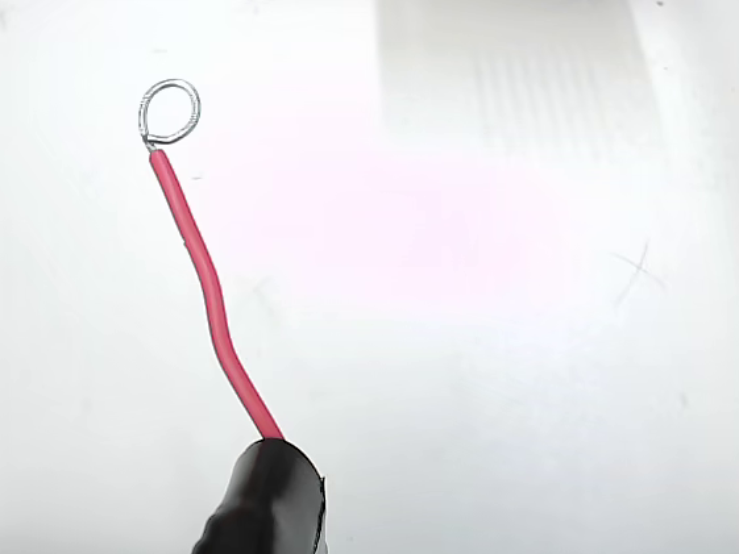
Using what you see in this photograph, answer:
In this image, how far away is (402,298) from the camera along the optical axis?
0.258 meters

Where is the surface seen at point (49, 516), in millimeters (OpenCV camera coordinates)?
(-93, 70, 240)

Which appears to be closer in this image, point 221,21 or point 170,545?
point 170,545

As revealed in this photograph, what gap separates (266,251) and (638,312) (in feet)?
0.358

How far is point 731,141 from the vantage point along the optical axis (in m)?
0.272

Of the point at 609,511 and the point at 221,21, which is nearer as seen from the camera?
the point at 609,511

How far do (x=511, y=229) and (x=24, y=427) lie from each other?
15.7 centimetres

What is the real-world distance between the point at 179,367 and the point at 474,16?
0.152 meters

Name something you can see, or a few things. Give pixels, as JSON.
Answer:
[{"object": "thin glossy red wire", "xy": [210, 299]}, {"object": "black wrapped holder", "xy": [257, 516]}]

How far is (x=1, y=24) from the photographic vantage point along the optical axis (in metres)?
0.313

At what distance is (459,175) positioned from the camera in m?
0.271

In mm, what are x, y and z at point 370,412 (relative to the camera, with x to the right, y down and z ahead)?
(0, 37, 246)

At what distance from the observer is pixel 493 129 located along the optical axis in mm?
277

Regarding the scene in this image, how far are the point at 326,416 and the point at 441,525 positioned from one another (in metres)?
0.044

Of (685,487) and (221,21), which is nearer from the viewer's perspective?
(685,487)

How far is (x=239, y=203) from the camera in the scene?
0.271m

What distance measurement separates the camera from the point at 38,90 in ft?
0.976

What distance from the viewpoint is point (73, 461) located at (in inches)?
9.70
